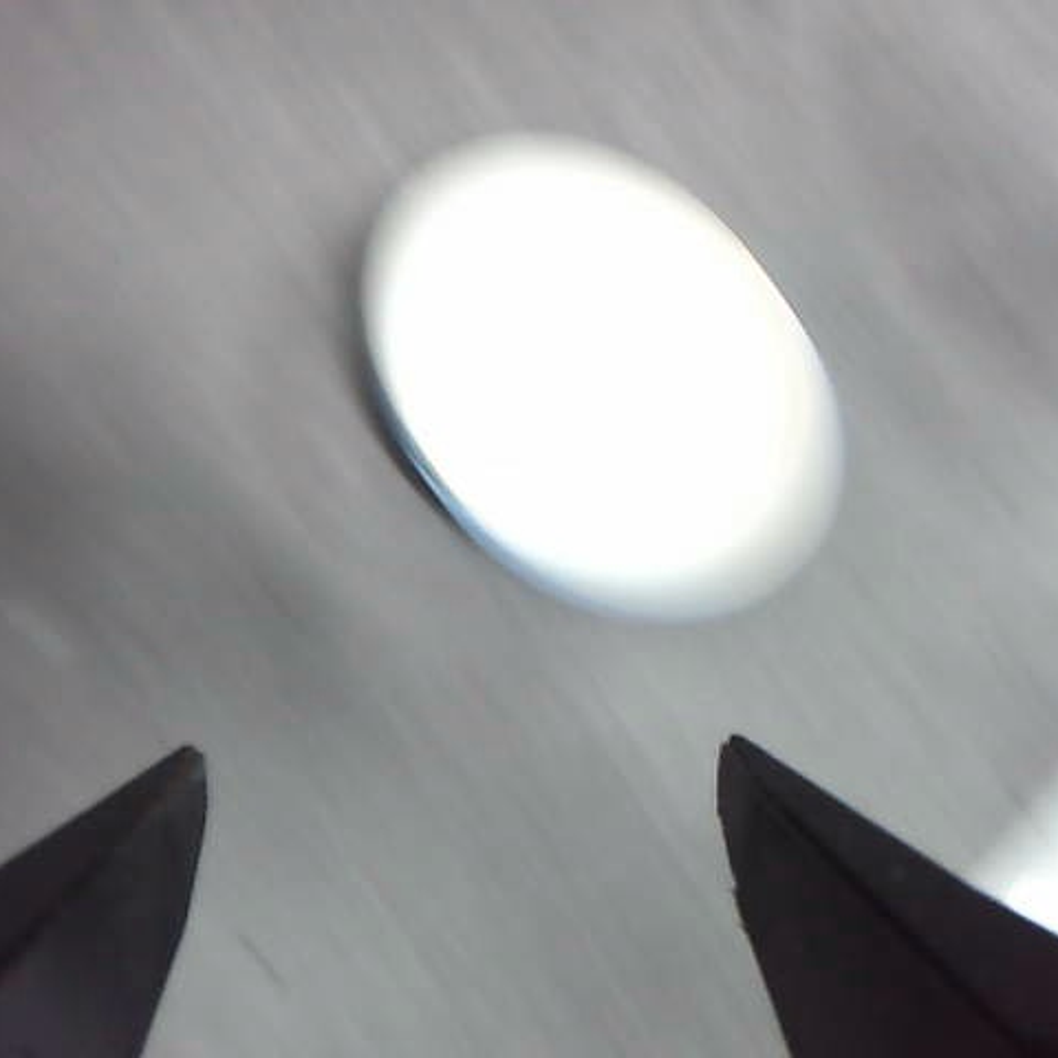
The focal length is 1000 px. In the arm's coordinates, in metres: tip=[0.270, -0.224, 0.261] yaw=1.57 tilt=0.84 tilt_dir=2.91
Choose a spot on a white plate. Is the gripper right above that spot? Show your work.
White plate: at (598, 378)
Spot straight below the gripper: (297, 927)
Error right in the picture ≈ 0.116 m
Error up in the picture ≈ 0.224 m
Picture right, in the arm's axes = (cos(yaw), sin(yaw)) = (cos(1.57), sin(1.57)) = (0.001, 1.000)
Picture up, in the arm's axes = (-sin(yaw), cos(yaw)) = (-1.000, 0.001)
Move = error right × picture right + error up × picture up = 0.116 × (0.001, 1.000) + 0.224 × (-1.000, 0.001) = (-0.224, 0.116) m
Goal = tip + move = (0.270, -0.224) + (-0.224, 0.116) = (0.046, -0.108) m
Distance to move = √((-0.224)² + 0.116²) = 0.252 m
Lined up (within 0.02 m)? 0.252 ≥ 0.02, so no
